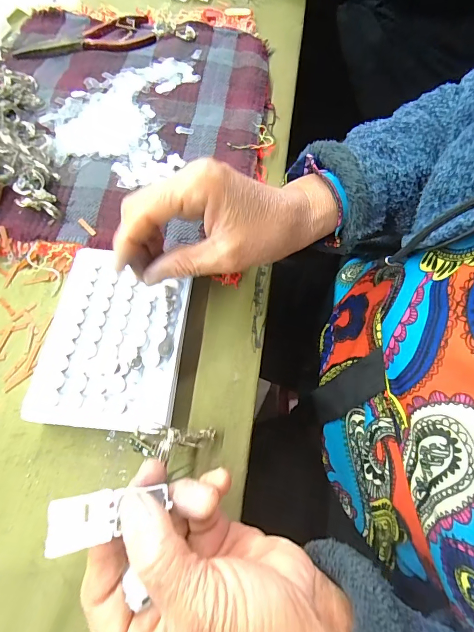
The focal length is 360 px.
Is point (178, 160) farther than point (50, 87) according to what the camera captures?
No

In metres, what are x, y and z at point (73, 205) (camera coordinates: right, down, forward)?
(-0.143, -0.099, 0.312)

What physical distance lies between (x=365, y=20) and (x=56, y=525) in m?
0.860

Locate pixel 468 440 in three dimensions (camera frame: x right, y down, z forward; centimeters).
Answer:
(13.0, 6.8, 20.5)

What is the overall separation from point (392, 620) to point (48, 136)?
0.424 m

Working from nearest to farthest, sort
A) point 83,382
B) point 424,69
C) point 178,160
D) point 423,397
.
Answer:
1. point 423,397
2. point 83,382
3. point 178,160
4. point 424,69

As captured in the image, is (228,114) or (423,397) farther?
(228,114)

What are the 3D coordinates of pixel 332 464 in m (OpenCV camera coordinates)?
(0.096, 0.144, 0.369)

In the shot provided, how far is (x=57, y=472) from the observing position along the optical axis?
0.840ft

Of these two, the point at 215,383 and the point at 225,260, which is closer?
the point at 225,260

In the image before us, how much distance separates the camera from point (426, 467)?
0.752 feet

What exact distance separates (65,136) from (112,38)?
163 mm

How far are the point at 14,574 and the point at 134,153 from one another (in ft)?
1.069

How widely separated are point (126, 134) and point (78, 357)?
0.722 feet

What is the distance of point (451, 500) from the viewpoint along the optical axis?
0.703 feet

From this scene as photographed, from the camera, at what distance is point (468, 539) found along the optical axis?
0.205m

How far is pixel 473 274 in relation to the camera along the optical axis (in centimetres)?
19.6

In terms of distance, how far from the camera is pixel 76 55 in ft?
1.262

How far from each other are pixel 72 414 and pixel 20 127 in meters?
0.280

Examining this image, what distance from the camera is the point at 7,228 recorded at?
308 millimetres

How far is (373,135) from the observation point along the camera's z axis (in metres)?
0.263

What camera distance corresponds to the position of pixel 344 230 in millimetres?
254

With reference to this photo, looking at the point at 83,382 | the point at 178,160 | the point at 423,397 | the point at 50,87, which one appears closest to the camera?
the point at 423,397
